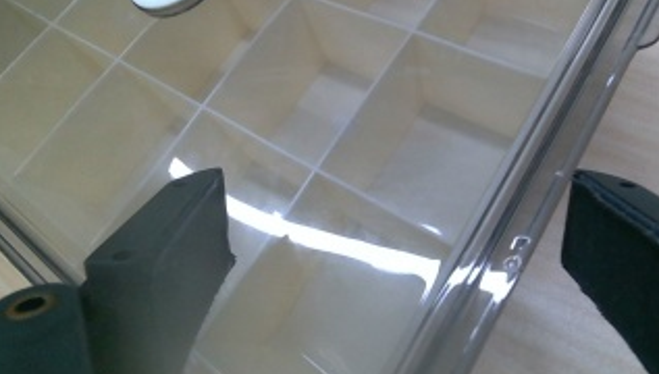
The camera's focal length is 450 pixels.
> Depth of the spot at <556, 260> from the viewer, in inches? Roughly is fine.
6
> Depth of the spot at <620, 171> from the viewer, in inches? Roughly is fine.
7
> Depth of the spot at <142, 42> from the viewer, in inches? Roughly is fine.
8
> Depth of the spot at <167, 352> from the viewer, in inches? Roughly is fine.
3
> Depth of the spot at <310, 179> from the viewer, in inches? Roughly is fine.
6
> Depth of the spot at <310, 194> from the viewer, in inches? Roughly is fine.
6
